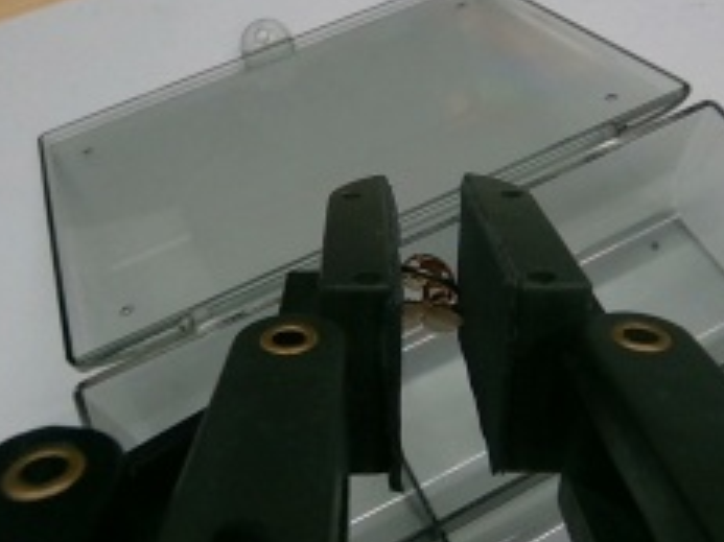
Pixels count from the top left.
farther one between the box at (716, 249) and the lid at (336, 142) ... The lid.
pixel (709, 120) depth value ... 187 mm.
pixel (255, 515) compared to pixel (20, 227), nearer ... Pixel (255, 515).
